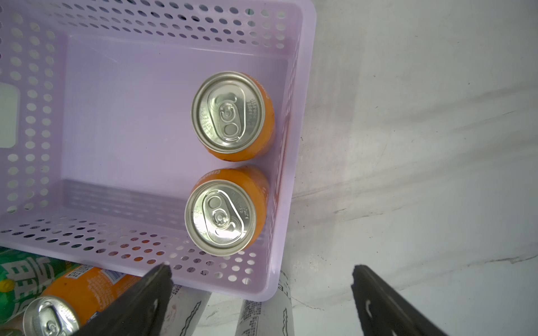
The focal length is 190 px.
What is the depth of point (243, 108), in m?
0.135
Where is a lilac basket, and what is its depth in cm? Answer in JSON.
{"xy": [105, 65], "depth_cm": 25.7}
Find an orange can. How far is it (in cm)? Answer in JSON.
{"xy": [227, 203], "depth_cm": 13.9}
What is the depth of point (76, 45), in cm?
26.0
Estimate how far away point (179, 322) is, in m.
0.158
